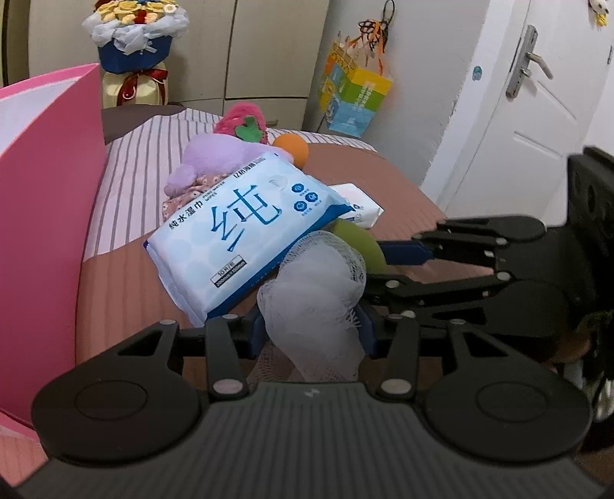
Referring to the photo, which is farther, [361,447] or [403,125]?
[403,125]

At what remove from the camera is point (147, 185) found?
0.23 meters

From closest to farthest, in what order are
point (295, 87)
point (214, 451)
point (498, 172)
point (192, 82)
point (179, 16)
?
point (214, 451)
point (179, 16)
point (498, 172)
point (192, 82)
point (295, 87)

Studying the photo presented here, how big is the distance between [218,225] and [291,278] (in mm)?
67

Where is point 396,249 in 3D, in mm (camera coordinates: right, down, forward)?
(61, 9, 195)

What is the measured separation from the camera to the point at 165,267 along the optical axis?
0.16 metres

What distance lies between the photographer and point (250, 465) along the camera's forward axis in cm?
3.7

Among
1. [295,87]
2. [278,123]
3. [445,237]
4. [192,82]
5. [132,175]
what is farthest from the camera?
[278,123]

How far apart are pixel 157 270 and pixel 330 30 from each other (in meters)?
1.10

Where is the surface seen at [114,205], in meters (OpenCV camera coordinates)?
(-0.168, -0.026, 0.204)

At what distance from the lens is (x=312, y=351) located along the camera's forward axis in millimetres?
115

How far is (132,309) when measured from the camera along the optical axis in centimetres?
14.6

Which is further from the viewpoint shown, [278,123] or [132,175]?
[278,123]

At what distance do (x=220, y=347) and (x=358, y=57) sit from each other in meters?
0.79

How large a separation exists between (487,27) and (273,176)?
1.987 ft

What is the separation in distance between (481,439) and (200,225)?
176mm

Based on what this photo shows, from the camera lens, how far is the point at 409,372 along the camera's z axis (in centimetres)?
6.5

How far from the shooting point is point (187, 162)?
0.22 metres

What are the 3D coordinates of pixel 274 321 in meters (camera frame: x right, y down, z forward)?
(-0.015, 0.036, 0.117)

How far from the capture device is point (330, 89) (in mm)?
764

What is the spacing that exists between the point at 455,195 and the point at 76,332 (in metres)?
0.85

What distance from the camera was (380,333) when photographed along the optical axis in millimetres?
103

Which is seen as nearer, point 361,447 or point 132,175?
point 361,447
